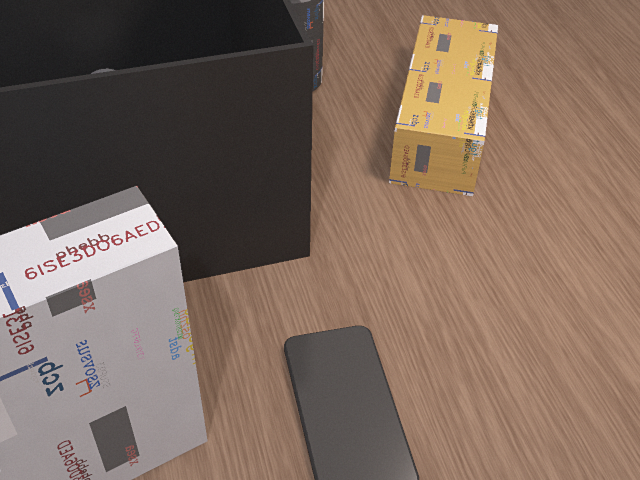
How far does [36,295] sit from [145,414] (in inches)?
5.79

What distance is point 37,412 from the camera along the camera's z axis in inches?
19.04

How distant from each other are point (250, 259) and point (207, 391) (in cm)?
13.1

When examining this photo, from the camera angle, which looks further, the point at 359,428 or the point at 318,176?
the point at 318,176

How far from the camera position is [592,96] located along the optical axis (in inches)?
36.01

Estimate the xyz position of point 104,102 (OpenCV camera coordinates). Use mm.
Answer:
(-148, -94, 564)

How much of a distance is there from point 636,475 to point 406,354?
19.1 centimetres

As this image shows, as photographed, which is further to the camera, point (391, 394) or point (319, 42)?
point (319, 42)

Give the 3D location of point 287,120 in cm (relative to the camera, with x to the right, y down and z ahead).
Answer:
(-2.5, -9.0, 62.2)

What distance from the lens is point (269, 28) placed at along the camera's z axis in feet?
2.264

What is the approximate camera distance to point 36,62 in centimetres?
85.4

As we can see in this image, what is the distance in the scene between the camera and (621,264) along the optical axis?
741 mm

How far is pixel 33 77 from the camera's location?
2.837 feet

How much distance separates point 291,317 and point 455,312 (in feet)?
0.456

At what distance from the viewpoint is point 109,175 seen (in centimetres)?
61.0

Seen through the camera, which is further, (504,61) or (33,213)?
(504,61)

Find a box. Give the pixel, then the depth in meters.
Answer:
[445,106], 0.781 meters

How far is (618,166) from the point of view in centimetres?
83.3
